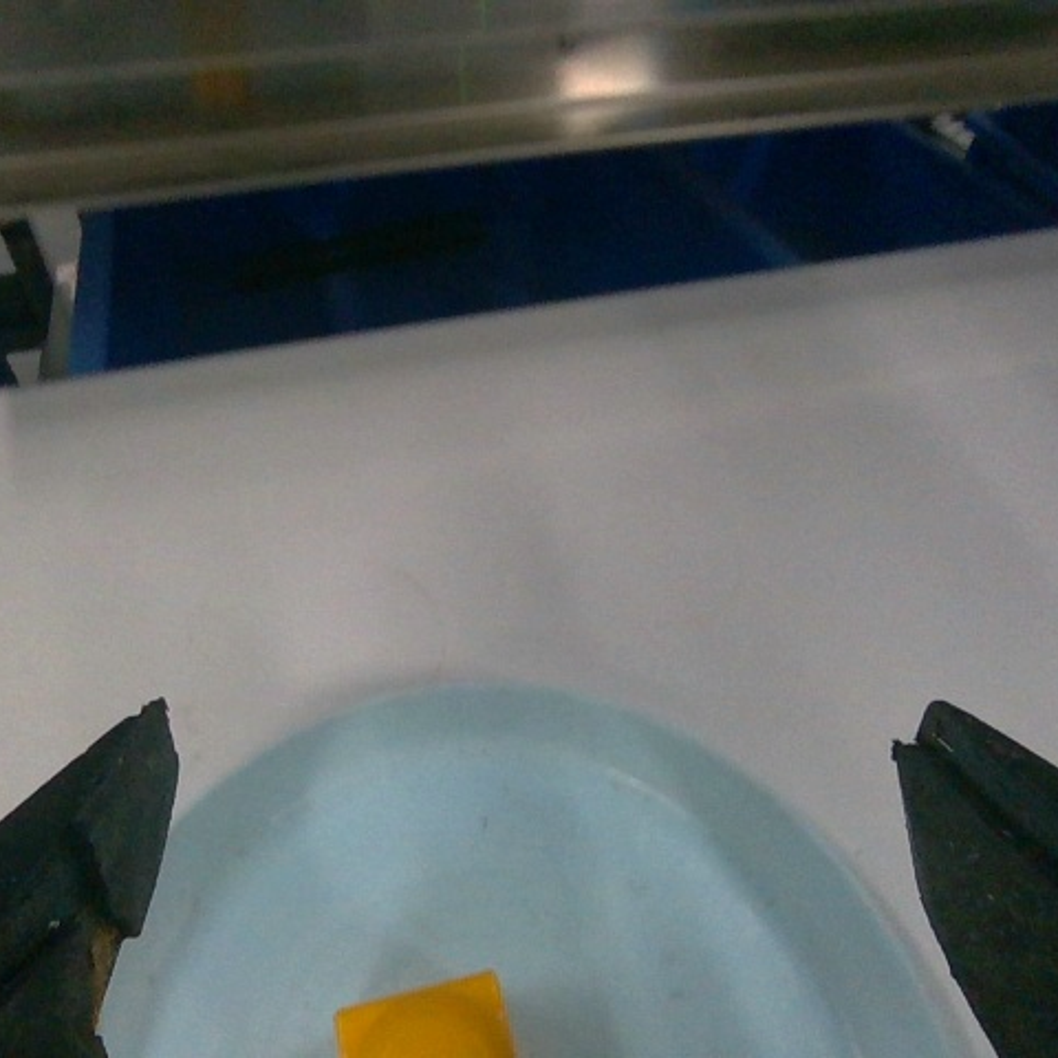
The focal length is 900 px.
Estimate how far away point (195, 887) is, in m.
0.199
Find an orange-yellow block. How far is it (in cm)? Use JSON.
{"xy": [455, 1019], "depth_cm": 14.5}
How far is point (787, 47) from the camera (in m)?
0.261
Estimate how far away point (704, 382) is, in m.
0.320
